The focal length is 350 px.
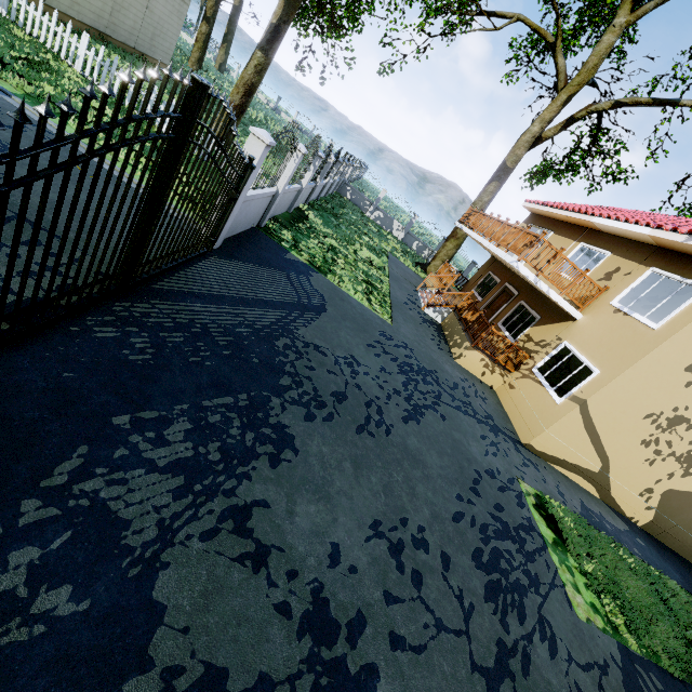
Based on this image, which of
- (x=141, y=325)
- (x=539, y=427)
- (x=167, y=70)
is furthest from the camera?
(x=539, y=427)

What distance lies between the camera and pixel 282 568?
11.2 ft

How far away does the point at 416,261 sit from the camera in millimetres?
25578

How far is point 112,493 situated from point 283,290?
5.83 metres

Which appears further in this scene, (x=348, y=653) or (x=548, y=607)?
(x=548, y=607)

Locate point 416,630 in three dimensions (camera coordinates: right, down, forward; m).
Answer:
(0.77, 3.11, 3.78)

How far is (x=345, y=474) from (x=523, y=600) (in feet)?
11.1

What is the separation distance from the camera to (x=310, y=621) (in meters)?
3.21

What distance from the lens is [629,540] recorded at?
32.3 feet

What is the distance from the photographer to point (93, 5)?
13.8m

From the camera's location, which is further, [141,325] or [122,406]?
[141,325]

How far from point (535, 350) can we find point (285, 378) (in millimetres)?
10163

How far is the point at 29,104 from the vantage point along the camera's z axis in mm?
7438

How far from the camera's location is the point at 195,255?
6680mm

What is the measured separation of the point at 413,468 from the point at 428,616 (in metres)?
2.25

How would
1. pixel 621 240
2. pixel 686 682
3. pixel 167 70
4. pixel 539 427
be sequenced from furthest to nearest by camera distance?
pixel 621 240 > pixel 539 427 > pixel 686 682 > pixel 167 70

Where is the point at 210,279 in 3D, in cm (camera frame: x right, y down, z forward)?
(-257, -126, 656)

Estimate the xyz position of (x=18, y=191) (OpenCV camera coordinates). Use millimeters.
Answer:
(-4786, -2254, 5062)

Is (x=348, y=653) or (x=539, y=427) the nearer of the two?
(x=348, y=653)

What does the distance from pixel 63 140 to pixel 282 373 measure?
3.88 metres

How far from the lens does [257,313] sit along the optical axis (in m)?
6.71

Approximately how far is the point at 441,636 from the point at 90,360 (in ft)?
16.4

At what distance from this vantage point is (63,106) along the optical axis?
2.46 metres
